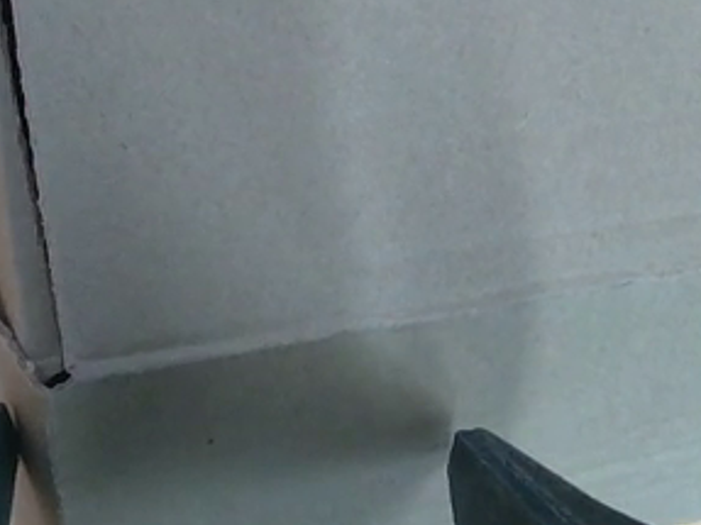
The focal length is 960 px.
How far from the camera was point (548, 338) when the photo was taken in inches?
6.11

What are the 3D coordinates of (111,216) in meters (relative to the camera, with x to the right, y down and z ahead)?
(-0.032, -0.006, 0.123)

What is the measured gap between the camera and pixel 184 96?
12.8 centimetres

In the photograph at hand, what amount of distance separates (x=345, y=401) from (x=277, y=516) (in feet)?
0.067

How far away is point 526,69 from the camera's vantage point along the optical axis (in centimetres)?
15.3

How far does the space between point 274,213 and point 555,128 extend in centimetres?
5.0

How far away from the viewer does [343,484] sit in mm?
145

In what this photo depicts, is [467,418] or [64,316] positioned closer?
[64,316]

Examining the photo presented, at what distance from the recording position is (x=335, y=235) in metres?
0.138

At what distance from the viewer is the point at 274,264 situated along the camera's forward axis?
0.134m

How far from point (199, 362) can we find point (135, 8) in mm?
48

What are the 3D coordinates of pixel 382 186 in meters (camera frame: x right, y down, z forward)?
(0.004, -0.011, 0.142)

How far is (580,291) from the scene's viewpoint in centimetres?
15.6

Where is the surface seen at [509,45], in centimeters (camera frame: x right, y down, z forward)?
(2.4, -3.3, 15.2)

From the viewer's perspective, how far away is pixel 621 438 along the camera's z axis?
0.171 m

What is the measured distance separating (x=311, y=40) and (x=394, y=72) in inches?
0.54

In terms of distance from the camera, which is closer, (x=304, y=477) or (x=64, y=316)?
(x=64, y=316)

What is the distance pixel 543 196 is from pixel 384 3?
39mm

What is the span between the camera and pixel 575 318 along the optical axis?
15.7cm

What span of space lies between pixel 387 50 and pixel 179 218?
4.1 centimetres
